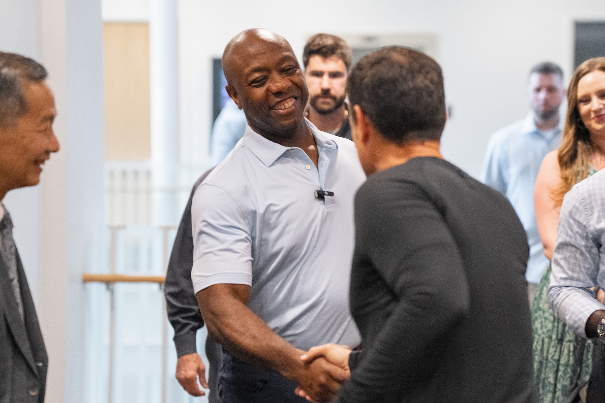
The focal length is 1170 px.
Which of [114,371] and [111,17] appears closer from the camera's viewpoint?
[114,371]

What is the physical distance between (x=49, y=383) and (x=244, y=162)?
7.56 ft

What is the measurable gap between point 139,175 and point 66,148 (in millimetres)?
9875

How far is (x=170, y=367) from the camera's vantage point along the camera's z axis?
5.62 metres

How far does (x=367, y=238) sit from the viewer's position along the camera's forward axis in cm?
181

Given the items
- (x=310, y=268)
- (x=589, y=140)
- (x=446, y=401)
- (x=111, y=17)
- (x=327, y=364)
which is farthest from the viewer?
(x=111, y=17)

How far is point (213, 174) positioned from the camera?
2.79 m

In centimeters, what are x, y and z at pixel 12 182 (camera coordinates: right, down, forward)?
(-65, -4, 263)

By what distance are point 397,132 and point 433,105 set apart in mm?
78

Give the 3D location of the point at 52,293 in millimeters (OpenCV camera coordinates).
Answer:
(-1023, 376, 4793)

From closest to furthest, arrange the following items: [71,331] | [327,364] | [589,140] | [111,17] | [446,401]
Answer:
[446,401] → [327,364] → [589,140] → [71,331] → [111,17]

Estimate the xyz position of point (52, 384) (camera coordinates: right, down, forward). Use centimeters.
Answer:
(-101, 74, 475)

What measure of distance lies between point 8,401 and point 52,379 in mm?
2440

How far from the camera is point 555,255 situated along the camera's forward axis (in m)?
2.99

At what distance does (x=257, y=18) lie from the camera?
1395 centimetres

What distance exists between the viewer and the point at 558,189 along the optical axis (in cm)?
397

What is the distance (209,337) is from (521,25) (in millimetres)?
11104

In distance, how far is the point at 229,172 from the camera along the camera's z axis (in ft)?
8.99

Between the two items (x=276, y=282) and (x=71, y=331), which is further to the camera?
(x=71, y=331)

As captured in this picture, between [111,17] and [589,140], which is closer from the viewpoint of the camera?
[589,140]

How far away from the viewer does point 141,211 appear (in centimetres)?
1427

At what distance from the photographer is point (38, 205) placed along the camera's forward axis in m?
4.69

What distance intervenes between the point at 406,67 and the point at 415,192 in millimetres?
260
